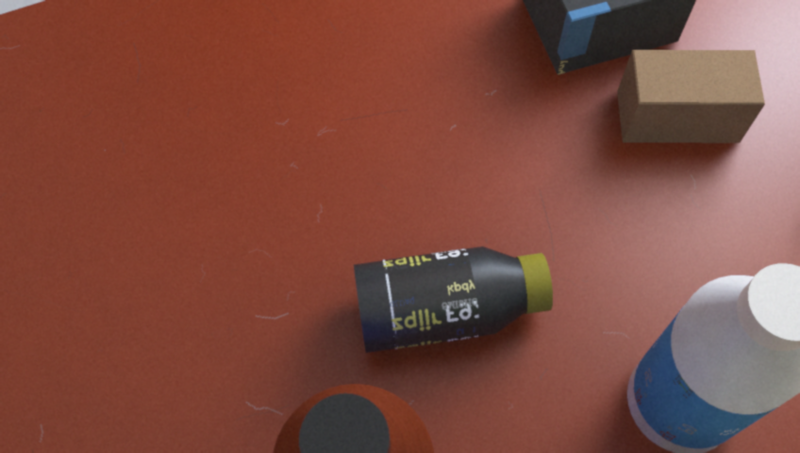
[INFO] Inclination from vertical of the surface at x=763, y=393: 28°
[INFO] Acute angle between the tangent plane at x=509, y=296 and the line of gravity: 47°
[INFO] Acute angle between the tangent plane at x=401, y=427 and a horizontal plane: 60°
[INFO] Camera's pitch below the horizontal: 65°
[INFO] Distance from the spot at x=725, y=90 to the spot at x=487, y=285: 18 centimeters
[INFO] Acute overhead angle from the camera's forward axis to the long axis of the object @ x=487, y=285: 83°
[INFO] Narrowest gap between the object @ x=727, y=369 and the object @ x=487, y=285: 5 centimeters
